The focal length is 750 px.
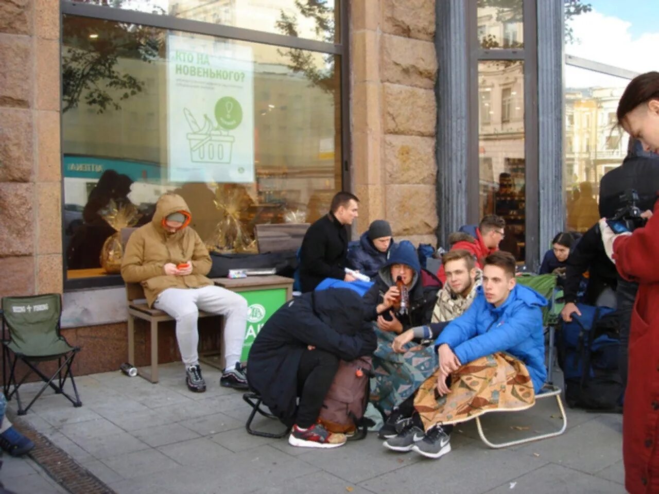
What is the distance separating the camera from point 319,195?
28.0 feet

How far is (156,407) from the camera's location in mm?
5625

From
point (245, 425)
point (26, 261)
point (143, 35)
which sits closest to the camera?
point (245, 425)

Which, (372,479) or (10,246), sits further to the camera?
(10,246)

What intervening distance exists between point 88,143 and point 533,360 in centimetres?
450

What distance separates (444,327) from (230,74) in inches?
158

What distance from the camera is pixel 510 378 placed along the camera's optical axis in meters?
4.67

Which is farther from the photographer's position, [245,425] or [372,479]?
[245,425]

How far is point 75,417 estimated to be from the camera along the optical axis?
5.34m

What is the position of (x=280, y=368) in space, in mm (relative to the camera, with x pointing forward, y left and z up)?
(4738, 309, -771)

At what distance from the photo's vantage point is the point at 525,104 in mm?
9227

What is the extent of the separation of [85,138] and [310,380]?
3.64 metres

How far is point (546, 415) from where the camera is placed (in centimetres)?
539

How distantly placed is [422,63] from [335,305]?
188 inches

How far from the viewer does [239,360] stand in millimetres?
6383

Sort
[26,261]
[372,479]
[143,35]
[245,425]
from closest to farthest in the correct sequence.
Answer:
[372,479] < [245,425] < [26,261] < [143,35]

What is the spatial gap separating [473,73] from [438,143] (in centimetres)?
96

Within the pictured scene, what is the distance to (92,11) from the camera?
22.2 feet

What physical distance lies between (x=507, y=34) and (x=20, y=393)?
681cm

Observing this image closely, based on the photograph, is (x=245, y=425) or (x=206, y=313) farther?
(x=206, y=313)

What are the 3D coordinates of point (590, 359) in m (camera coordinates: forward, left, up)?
(5.40, -1.89, -0.82)

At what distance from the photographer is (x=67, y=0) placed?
6.57 metres

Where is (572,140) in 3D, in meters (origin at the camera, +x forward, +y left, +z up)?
(10.07, -3.29, 1.44)
